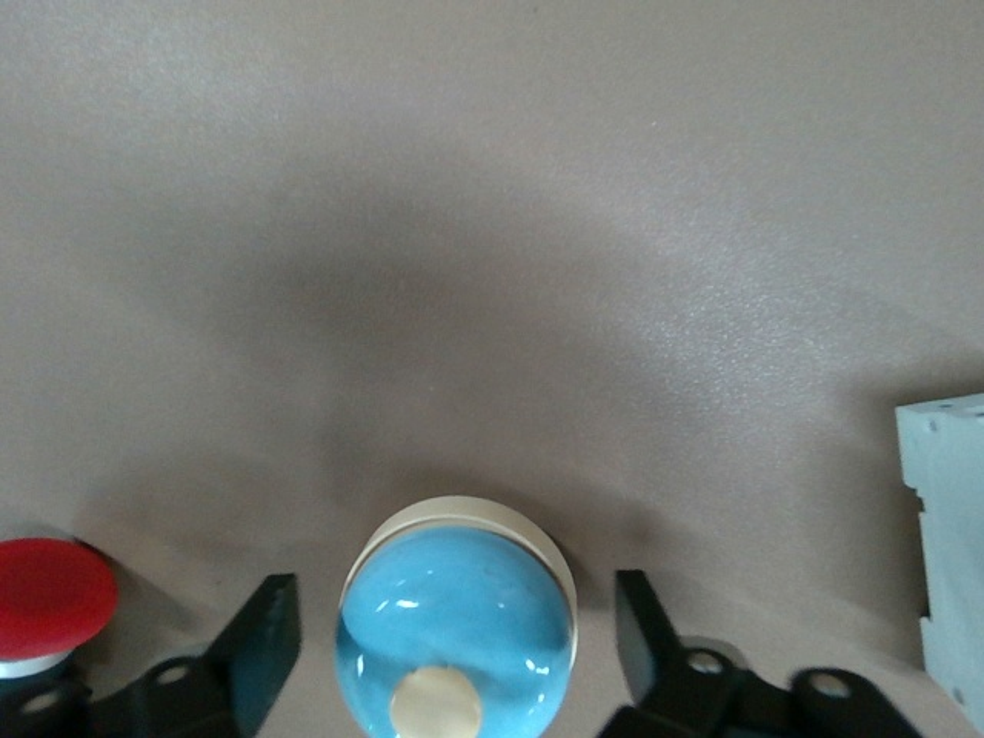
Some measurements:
- A hand sweeping in sideways from the right side of the frame would come level with which one first, the grey breaker at [946, 538] or the blue bell at [457, 631]?
- the grey breaker
- When the blue bell at [457, 631] and the grey breaker at [946, 538] are slid together sideways, which edge of the grey breaker at [946, 538] makes contact, left or right?
- left
